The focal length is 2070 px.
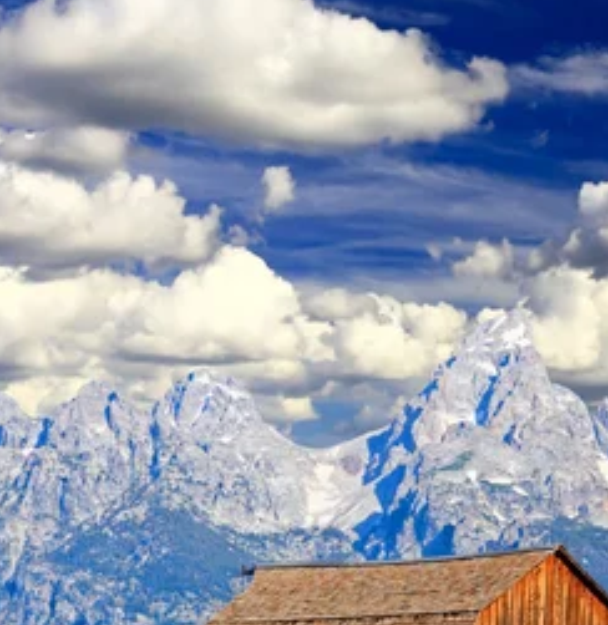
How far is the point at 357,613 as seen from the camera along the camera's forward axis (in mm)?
61418

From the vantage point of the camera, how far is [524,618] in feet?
191

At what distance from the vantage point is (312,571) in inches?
2639

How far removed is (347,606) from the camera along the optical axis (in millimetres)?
62530
